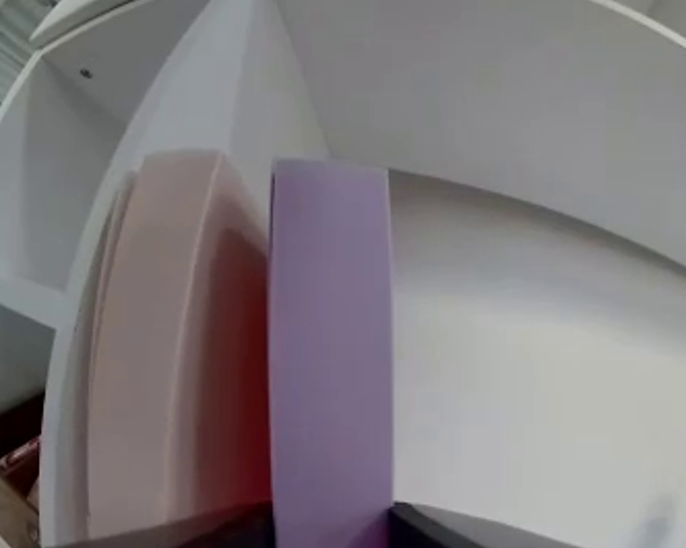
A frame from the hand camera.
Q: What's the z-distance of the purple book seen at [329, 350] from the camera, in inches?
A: 3.6 inches
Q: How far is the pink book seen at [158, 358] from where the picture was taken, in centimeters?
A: 9.0 centimeters
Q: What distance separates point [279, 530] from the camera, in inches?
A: 2.8 inches
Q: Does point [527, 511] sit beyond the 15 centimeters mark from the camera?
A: Yes
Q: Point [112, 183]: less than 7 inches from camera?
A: Yes
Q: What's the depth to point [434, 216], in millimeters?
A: 393 millimeters
